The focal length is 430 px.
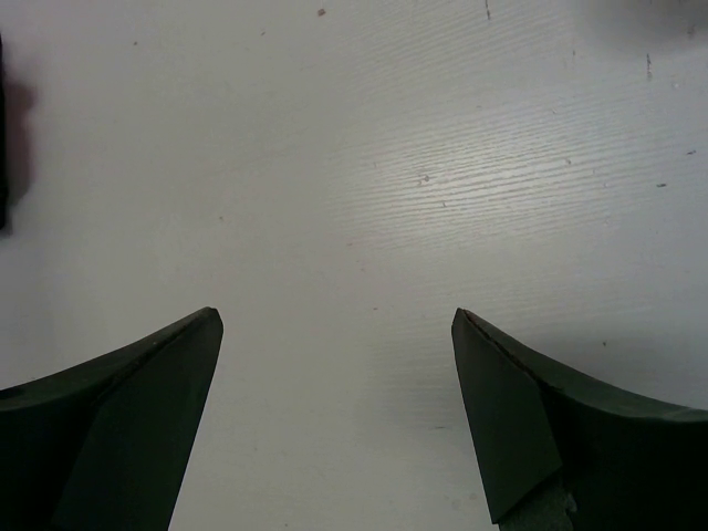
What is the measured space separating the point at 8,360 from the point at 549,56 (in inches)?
26.40

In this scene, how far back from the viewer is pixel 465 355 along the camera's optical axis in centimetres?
13.8

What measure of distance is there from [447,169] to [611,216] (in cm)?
10.5

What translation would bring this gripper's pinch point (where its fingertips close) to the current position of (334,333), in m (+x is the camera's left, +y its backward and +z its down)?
(0.009, -0.192, 0.032)

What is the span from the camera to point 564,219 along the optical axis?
0.269 metres

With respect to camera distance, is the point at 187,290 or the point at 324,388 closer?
the point at 324,388

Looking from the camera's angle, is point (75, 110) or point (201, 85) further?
point (75, 110)

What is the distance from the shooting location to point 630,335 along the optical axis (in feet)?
0.843

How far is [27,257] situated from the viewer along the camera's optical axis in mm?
514

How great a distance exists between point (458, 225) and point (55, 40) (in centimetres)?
48.8

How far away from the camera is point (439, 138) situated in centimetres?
29.9

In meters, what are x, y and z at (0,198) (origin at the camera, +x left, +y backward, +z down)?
(0.428, -0.518, -0.089)

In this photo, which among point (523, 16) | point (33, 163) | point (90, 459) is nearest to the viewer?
point (90, 459)

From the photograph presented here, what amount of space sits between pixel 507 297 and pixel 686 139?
133 mm

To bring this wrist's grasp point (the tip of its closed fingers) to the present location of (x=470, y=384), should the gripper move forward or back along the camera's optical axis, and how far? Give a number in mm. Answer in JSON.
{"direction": "back", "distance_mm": 19}

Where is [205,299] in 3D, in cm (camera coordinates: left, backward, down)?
(13.7, -39.7, 2.5)

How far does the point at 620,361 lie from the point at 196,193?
357 mm

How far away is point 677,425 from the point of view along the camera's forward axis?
1.91 inches

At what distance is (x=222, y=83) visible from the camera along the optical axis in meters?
0.376

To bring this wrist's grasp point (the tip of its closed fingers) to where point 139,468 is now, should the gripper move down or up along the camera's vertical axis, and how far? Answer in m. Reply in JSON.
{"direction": "down", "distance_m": 0.027}

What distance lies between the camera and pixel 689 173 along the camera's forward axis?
0.241 meters

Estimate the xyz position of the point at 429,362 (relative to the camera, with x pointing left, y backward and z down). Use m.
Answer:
(-0.054, -0.310, 0.064)

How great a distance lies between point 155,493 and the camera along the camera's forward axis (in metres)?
0.102

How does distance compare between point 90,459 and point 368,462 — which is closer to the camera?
point 90,459

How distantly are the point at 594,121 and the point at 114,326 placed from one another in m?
0.467

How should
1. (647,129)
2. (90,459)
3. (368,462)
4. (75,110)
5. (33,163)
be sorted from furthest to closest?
(33,163), (75,110), (368,462), (647,129), (90,459)

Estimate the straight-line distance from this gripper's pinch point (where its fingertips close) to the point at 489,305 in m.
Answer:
0.171
